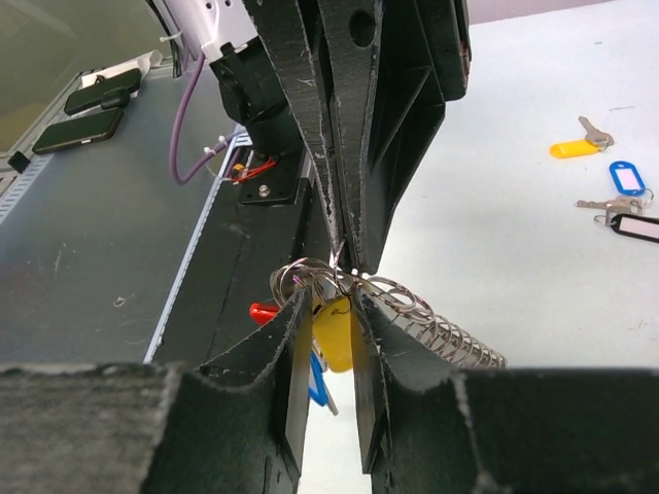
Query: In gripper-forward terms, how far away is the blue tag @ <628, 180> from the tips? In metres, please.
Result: 0.209 metres or so.
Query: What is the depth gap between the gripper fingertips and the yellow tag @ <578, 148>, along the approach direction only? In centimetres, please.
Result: I'd say 26.5 centimetres.
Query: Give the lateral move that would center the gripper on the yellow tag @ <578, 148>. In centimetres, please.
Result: 25.8 centimetres to the right, more or less.
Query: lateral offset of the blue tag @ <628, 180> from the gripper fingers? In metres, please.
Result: For the blue tag @ <628, 180>: 0.282 metres to the right.
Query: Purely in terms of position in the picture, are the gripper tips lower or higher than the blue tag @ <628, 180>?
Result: In the picture, the gripper tips appear lower than the blue tag @ <628, 180>.
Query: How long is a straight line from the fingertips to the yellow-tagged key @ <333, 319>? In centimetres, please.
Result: It measures 1.2 centimetres.
